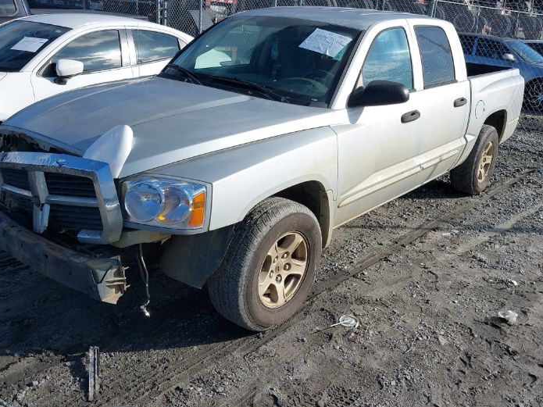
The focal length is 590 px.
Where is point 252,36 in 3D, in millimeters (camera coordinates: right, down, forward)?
(-145, -1299, 4559)

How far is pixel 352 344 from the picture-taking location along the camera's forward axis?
353 cm

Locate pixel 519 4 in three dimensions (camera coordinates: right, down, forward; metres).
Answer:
(10.77, -8.64, 25.02)

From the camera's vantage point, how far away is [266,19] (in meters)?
4.61

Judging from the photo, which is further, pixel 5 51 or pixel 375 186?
pixel 5 51

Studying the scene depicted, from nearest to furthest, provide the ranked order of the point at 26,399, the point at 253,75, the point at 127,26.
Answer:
the point at 26,399
the point at 253,75
the point at 127,26

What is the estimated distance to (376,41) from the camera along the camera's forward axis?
4.26m

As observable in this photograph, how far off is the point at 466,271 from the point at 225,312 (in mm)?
2196

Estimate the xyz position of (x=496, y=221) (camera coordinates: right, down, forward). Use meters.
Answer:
(2.23, 0.18, 5.74)

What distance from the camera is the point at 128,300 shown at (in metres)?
3.92

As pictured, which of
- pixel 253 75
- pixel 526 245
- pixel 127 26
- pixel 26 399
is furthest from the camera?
pixel 127 26

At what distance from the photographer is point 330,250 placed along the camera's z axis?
15.9ft

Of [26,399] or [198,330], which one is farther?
[198,330]

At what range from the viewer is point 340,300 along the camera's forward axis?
13.2ft

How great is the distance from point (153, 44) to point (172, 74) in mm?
2426

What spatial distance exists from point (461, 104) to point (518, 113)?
6.62 feet

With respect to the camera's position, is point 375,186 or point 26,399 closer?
point 26,399

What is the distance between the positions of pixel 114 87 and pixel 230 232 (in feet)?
5.52

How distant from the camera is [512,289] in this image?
4.33 m

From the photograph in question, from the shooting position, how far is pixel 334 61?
4053 mm

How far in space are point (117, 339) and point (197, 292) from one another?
726 mm

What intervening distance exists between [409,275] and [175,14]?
9.55m

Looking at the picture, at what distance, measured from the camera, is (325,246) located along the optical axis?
4.00 m
